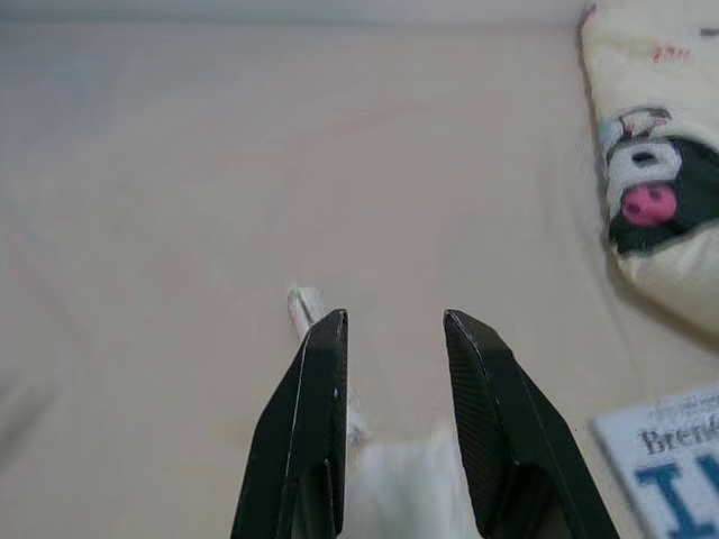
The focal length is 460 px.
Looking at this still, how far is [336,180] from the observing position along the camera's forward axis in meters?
0.521

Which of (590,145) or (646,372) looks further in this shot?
(590,145)

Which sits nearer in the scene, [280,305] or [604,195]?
[280,305]

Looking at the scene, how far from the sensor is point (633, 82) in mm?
540

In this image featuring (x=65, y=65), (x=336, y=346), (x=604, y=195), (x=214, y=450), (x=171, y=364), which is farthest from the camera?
(x=65, y=65)

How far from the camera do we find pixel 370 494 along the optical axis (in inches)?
11.29

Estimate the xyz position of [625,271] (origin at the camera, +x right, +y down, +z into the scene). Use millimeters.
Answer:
(216, 7, 369)

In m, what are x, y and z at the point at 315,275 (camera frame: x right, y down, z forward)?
(-0.040, 0.012, 0.420)

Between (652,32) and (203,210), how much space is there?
641 mm

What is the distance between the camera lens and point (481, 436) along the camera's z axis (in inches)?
3.14

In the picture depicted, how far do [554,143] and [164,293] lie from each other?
46.4 cm

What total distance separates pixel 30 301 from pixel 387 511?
1.216 feet

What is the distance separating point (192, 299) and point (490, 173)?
34.0cm

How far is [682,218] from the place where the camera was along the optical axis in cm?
37.5

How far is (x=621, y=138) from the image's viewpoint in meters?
0.467

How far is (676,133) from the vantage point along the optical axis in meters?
0.438

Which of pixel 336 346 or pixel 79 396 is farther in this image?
pixel 79 396

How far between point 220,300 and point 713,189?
431 millimetres

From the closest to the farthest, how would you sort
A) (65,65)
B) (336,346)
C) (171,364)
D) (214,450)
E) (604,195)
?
(336,346) < (214,450) < (171,364) < (604,195) < (65,65)

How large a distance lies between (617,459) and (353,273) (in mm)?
243

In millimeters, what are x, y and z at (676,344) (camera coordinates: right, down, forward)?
(242, 62, 345)

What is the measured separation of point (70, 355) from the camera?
0.379 m

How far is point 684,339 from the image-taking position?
0.348 metres
